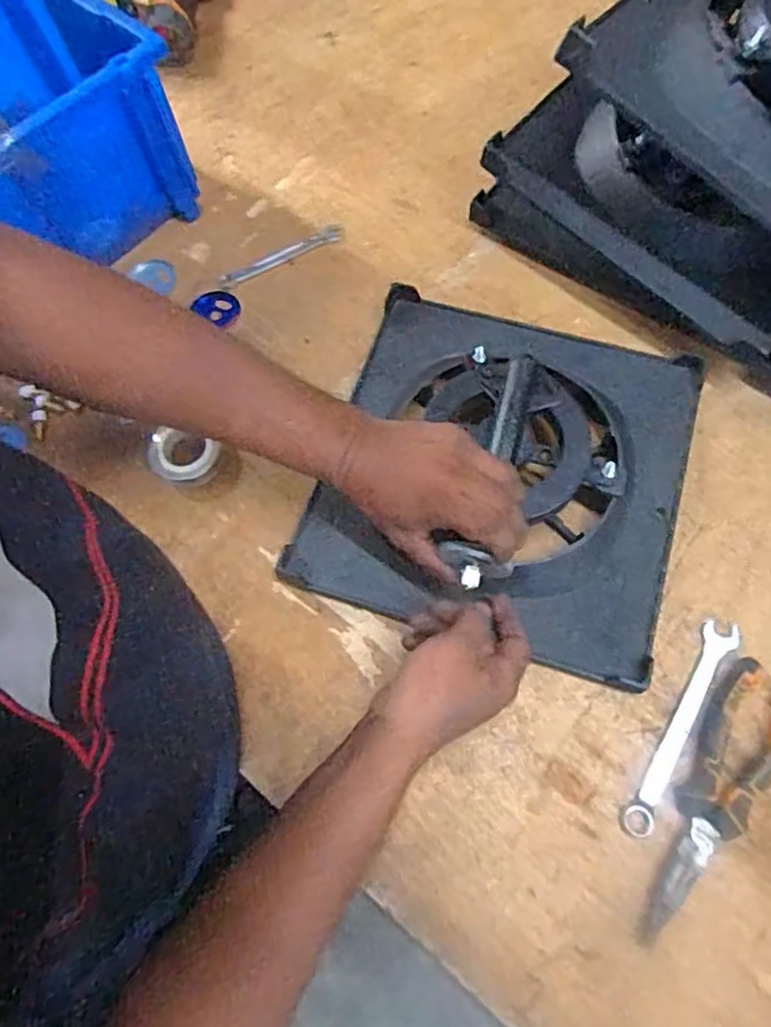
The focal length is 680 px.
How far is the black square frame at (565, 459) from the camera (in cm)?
55.3
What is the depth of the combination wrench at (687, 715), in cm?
51.5
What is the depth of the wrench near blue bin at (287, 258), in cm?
70.9
